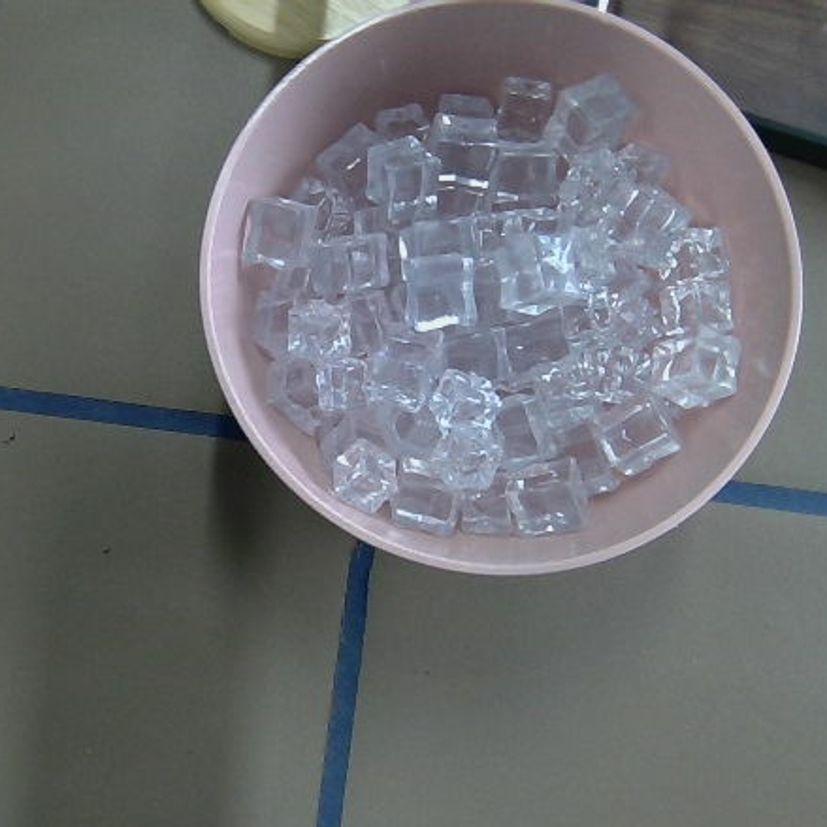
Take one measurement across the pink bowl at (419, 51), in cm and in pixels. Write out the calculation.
True span ≈ 20.5 cm
Opposite edges: (202, 287), (799, 287)
Apparent span = 799 − 202 = 597 px
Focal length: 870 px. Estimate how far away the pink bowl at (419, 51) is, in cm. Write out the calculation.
Depth = focal length × true span ÷ apparent span = 870 × 20.5 ÷ 597 = 29.9 cm
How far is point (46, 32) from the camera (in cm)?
40.3
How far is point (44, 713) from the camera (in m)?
0.37
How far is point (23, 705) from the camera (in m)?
0.37
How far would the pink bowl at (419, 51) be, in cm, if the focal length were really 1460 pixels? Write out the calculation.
Depth = focal length × true span ÷ apparent span = 1460 × 20.5 ÷ 597 = 50.1 cm
